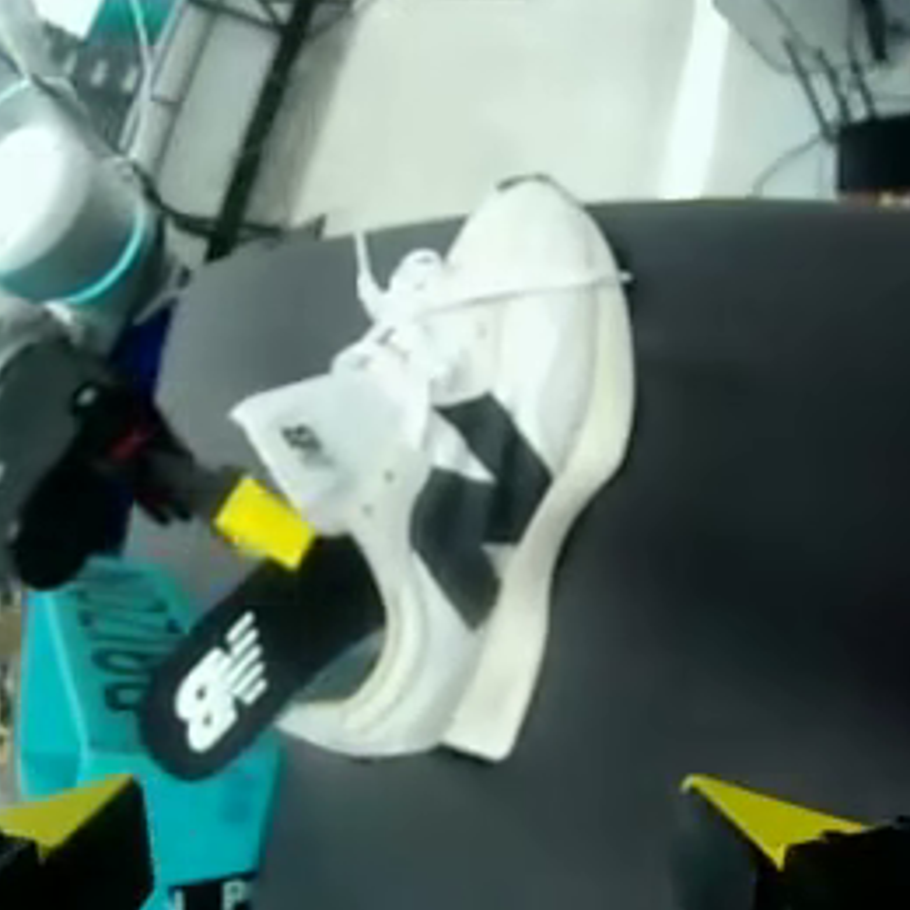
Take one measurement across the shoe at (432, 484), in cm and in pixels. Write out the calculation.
Physical span ≈ 23.4 cm
Edges: (432, 253), (432, 747)
Apparent span = 747 - 253 = 494 px
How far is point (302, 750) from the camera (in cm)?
52.5
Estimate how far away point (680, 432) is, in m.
0.302
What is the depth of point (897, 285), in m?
0.223
